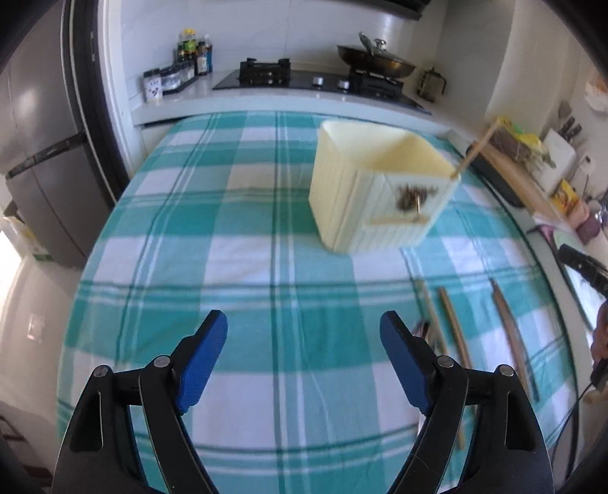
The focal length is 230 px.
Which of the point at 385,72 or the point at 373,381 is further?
the point at 385,72

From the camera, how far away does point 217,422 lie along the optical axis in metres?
0.160

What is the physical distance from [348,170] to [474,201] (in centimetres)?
41.8

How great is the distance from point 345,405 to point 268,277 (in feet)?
0.523

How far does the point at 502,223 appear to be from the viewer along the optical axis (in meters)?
0.391

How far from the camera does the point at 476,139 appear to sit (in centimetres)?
59.1

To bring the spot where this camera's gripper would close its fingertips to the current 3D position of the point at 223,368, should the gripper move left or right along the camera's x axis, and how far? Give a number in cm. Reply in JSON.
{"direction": "left", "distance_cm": 7.4}

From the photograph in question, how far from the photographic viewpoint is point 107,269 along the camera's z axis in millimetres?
234

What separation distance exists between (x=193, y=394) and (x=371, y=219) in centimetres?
22.8

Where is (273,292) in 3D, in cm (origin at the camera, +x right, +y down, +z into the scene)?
(-3.1, 4.4, 25.0)

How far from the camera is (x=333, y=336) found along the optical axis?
0.227 m

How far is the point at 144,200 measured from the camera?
0.318 meters

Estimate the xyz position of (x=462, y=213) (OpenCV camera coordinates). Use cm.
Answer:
(31.9, -7.6, 38.3)

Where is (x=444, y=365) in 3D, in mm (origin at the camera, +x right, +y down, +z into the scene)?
(51, 41, 66)

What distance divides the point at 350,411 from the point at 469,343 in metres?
0.178

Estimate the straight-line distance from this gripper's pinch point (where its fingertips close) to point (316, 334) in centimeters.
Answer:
10.9

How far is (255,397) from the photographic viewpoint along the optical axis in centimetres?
18.1

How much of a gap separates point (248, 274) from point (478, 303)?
1.052ft

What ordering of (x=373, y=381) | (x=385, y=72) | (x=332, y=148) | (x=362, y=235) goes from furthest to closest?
(x=385, y=72), (x=362, y=235), (x=332, y=148), (x=373, y=381)

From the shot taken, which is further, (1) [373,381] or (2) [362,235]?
(2) [362,235]

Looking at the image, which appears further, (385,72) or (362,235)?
(385,72)

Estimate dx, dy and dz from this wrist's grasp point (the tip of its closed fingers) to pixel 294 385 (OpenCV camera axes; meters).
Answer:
(-0.006, 0.089, 0.062)

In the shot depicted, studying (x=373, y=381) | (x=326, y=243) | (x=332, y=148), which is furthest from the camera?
(x=326, y=243)

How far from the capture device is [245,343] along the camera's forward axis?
21.2 centimetres

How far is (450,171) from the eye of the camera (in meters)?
0.240

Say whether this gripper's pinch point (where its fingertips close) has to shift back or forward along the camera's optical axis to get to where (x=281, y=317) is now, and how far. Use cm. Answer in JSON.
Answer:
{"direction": "forward", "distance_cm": 10.3}

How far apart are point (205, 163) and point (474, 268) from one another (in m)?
0.500
